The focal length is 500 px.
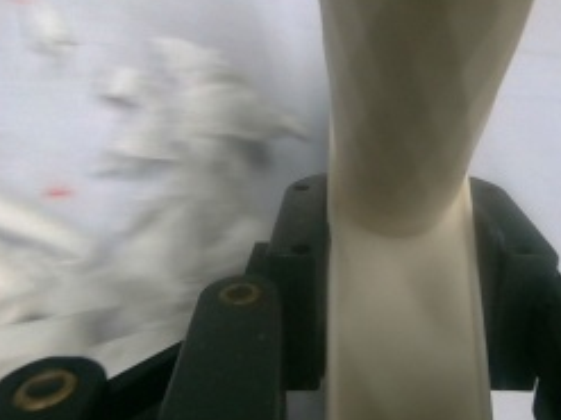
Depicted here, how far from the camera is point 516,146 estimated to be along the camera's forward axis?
21.3cm

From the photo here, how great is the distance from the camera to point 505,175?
20.2 centimetres

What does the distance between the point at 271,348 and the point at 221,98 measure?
4.56 inches

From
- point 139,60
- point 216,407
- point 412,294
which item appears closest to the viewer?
point 216,407

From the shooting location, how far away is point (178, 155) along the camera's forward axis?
0.150 meters

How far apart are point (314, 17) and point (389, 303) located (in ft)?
0.481

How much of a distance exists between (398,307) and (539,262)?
24 mm

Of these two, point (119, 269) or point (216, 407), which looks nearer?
point (216, 407)

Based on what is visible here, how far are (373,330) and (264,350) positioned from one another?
2.5cm

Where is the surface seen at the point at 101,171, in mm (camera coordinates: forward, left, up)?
(140, 47, 10)

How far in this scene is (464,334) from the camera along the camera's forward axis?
0.077 m

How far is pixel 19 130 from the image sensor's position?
13.7 centimetres

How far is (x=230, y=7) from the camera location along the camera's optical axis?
0.593 ft

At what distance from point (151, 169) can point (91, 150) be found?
1.6cm

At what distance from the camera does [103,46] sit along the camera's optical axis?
0.156 meters

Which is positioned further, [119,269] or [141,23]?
[141,23]

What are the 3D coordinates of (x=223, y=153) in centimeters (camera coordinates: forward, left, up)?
(15.7, 1.7, 1.8)

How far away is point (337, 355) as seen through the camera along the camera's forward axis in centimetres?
7.9

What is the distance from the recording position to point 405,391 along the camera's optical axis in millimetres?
73

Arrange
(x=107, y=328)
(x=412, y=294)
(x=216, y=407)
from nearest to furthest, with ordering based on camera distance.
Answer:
(x=216, y=407) → (x=412, y=294) → (x=107, y=328)

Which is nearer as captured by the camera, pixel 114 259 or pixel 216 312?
pixel 216 312

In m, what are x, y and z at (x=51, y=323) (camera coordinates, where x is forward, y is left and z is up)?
(0.121, 0.052, -0.026)

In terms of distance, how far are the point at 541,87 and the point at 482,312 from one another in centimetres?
20.4
